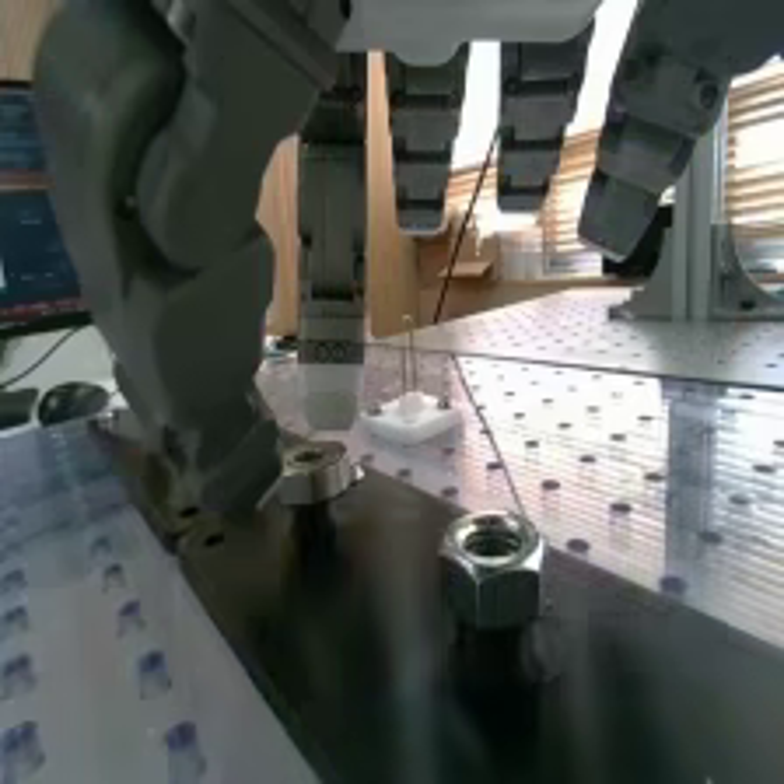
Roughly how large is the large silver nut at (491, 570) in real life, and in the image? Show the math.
True size ≈ 1.7 cm
Opposite edges: (442, 570), (540, 570)
Size in the image = 540 - 442 = 98 px
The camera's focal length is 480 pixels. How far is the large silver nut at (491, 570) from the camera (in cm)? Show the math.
Depth = focal length · true size / size in the image = 480 · 1.7 / 98 = 8.3 cm
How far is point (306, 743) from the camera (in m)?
0.083
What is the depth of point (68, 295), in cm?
83.7
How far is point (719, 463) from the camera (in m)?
0.164
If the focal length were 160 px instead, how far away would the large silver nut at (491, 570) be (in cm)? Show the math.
Depth = focal length · true size / size in the image = 160 · 1.7 / 98 = 2.8 cm
